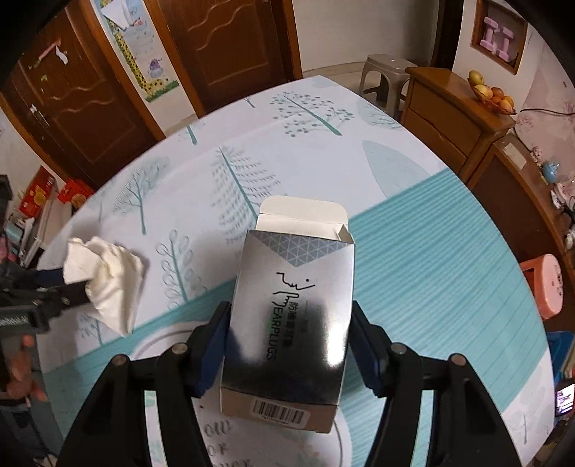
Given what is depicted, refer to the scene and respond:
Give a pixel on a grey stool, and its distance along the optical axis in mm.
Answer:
[386, 73], 819 mm

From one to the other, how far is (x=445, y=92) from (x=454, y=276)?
0.957 metres

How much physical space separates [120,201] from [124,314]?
0.516 ft

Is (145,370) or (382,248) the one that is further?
(382,248)

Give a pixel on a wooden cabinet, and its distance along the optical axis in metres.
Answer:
[449,115], 0.628 metres

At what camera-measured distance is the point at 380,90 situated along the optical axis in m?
1.120

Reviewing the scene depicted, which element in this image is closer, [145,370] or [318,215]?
[145,370]

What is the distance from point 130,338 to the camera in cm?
15.0

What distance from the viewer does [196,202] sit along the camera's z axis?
19.6cm

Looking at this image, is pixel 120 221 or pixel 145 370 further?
pixel 120 221

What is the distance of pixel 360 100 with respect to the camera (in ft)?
0.765

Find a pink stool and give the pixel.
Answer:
(546, 284)

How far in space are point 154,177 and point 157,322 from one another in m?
0.175

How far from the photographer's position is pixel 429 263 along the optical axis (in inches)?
5.60

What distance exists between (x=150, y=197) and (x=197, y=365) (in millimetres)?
215

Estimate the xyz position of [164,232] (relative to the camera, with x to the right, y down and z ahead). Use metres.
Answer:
(-0.119, -0.014, 0.188)

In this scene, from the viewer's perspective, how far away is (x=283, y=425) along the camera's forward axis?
0.084m

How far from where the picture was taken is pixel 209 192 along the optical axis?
0.648 feet

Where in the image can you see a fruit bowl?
(492, 95)

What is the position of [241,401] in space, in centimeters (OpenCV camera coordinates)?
(-2.3, 7.5, 8.7)

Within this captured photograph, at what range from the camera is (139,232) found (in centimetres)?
19.4
